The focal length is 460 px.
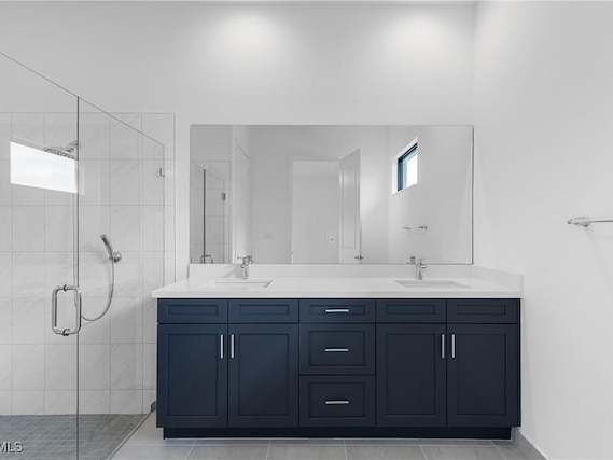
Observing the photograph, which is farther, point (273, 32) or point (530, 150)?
point (273, 32)

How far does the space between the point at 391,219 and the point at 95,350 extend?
198 centimetres

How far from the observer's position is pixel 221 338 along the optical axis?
2.49m

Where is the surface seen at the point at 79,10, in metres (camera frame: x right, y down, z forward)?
(-1.55, -1.50, 3.06)

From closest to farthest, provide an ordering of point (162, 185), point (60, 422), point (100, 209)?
1. point (60, 422)
2. point (100, 209)
3. point (162, 185)

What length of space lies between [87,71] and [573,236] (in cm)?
307

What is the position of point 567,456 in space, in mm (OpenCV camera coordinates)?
(1169, 1016, 2083)

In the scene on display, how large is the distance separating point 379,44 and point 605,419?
250 centimetres

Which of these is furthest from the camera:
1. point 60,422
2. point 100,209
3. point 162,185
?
point 162,185

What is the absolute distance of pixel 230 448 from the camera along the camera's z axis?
8.16 ft

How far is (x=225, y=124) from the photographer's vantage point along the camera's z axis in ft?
10.2

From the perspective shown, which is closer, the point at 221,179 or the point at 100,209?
the point at 100,209

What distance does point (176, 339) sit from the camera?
8.17ft

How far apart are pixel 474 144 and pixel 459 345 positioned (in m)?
1.37

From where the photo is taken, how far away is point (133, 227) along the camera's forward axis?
2780 mm

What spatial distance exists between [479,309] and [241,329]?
4.32 feet

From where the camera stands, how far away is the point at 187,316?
8.20 ft

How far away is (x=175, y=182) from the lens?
3.11 metres

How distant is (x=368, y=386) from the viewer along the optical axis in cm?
253

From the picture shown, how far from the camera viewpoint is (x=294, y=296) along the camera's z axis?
99.1 inches

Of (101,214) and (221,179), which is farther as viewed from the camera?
(221,179)

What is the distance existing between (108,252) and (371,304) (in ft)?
4.85

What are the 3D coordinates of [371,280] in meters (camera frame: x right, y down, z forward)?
(0.43, 0.33, 3.03)
